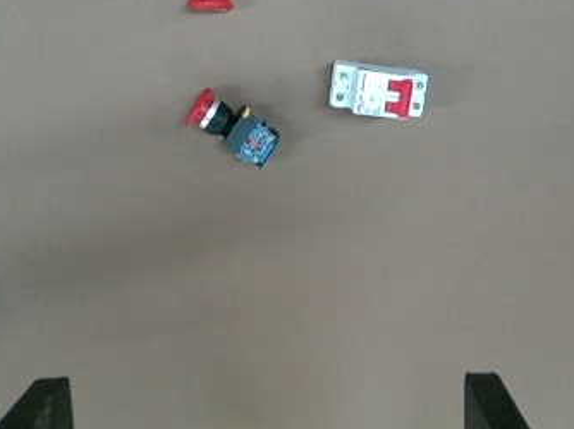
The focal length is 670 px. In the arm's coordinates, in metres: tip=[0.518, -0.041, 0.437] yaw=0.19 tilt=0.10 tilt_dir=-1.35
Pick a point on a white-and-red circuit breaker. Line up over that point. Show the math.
White-and-red circuit breaker: at (365, 90)
Spot straight below the gripper: (294, 107)
Error right in the picture ≈ 0.057 m
Error up in the picture ≈ 0.023 m
Picture right, in the arm's axes = (cos(yaw), sin(yaw)) = (cos(0.19), sin(0.19)) = (0.982, 0.189)
Picture up, in the arm's axes = (-sin(yaw), cos(yaw)) = (-0.189, 0.982)
Move = error right × picture right + error up × picture up = 0.057 × (0.982, 0.189) + 0.023 × (-0.189, 0.982) = (0.052, 0.033) m
New position = tip + move = (0.518, -0.041) + (0.052, 0.033) = (0.570, -0.008) m
Length of the move = √(0.052² + 0.033²) = 0.062 m
Lined up before the move (within 0.02 m)? 0.062 ≥ 0.02, so no
